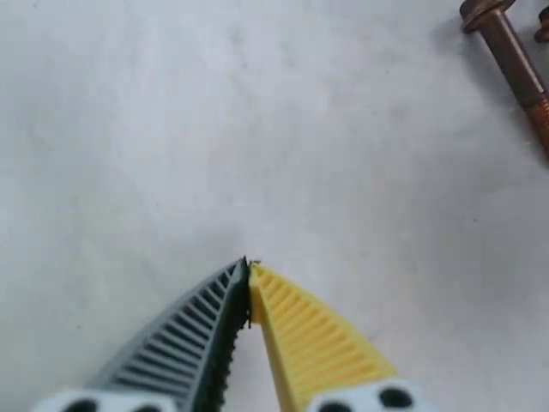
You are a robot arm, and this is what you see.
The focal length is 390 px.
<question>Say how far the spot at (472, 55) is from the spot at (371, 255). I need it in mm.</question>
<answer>Estimated: 92 mm.</answer>
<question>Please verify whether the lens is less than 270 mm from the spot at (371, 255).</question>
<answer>Yes.</answer>
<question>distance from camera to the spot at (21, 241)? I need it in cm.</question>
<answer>The camera is 15.2 cm from the spot at (21, 241).</answer>
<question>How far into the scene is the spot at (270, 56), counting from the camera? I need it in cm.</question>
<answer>Approximately 16.2 cm.</answer>
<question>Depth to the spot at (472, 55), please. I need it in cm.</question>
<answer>It's roughly 15.8 cm from the lens.</answer>
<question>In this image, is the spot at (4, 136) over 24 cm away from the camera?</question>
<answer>No.</answer>
